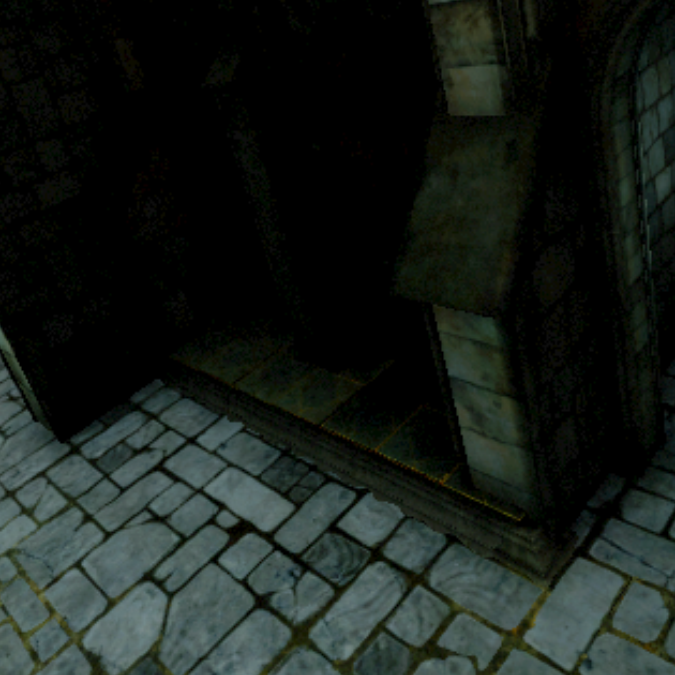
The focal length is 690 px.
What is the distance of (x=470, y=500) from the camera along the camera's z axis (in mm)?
6367

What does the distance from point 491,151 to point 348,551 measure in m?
3.81

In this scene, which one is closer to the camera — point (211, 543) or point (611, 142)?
point (611, 142)

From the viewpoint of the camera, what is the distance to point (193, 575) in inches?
265

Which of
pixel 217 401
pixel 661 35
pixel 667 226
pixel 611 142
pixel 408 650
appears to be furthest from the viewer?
pixel 217 401

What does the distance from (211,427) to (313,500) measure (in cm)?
202

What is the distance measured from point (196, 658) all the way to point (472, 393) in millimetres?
3149

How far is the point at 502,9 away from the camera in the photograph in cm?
434

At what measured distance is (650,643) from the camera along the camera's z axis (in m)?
5.30

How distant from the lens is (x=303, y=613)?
241 inches

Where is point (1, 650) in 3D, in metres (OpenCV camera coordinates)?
(-3.10, 2.80, 6.53)

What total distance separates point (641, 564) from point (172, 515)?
14.5ft

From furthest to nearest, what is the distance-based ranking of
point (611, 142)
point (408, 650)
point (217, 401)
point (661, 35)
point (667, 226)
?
point (217, 401)
point (667, 226)
point (661, 35)
point (408, 650)
point (611, 142)

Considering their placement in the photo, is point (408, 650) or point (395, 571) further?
point (395, 571)

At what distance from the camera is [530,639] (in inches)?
217

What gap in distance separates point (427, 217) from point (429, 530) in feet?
9.79

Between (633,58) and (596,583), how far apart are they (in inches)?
155

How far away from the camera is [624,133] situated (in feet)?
16.6

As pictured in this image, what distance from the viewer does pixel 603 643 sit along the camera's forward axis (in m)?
5.37

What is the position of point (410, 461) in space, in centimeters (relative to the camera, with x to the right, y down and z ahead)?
(67, 113, 687)

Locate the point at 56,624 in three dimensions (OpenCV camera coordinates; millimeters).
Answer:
(-2631, 2603, 6620)

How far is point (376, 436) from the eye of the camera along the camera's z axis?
7293 millimetres

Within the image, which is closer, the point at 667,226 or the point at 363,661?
the point at 363,661
